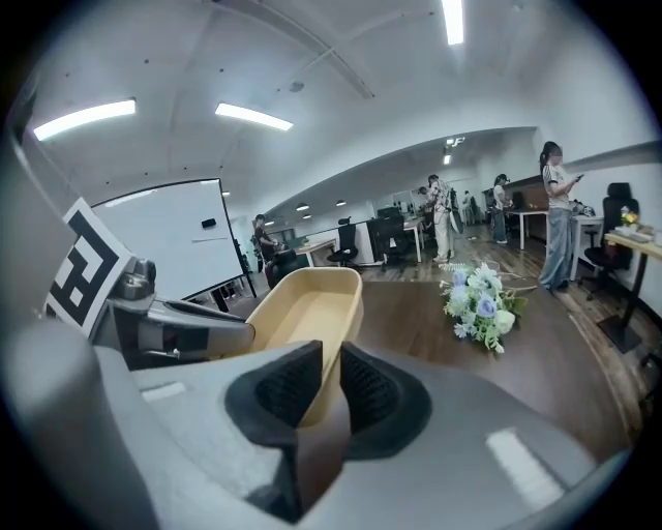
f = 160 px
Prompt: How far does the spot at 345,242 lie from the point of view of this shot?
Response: 318.1 centimetres

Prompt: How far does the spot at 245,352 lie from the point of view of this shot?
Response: 14.5 centimetres

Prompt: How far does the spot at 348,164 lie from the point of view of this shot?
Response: 276.8 centimetres

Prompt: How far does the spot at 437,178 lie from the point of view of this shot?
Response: 235.8 centimetres

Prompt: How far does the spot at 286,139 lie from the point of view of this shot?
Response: 318.1 centimetres

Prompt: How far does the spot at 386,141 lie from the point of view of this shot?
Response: 224.0 centimetres

